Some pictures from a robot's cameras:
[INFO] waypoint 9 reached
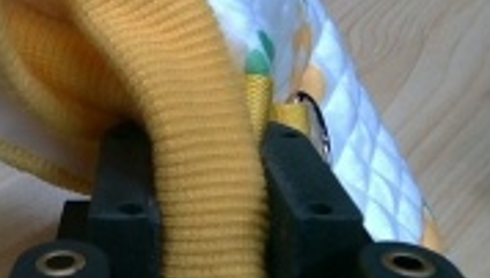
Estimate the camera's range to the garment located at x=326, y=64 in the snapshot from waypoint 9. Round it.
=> 6 inches
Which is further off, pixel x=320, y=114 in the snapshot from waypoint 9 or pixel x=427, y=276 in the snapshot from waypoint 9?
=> pixel x=320, y=114 in the snapshot from waypoint 9
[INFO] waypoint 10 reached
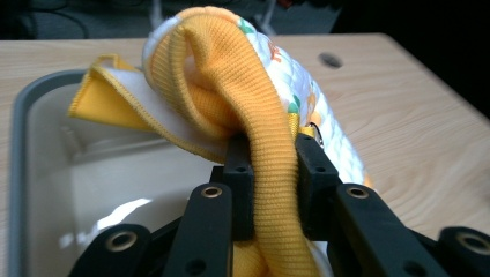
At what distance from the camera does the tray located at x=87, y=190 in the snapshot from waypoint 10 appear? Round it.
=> 9 inches
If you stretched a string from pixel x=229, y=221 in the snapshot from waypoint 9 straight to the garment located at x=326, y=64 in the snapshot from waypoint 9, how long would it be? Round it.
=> 3 inches
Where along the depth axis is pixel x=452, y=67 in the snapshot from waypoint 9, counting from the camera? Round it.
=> 14 inches
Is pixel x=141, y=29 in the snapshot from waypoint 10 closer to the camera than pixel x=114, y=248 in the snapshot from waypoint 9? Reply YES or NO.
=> NO
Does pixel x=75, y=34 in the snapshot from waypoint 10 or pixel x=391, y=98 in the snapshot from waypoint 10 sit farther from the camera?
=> pixel x=75, y=34 in the snapshot from waypoint 10
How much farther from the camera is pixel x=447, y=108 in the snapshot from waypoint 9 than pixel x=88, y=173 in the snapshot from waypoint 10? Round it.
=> 3 inches
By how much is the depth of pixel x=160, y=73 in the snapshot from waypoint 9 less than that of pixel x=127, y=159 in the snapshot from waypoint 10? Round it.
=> 7 inches
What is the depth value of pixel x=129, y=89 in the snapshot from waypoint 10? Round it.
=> 4 inches
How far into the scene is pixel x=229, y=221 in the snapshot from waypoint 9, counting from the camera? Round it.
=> 3 inches
